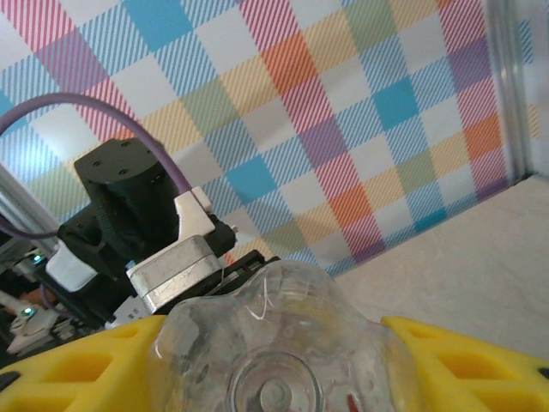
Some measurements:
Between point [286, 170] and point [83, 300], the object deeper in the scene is point [286, 170].
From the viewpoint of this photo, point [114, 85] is 24.2 inches away.
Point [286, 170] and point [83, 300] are 17.8 inches apart.
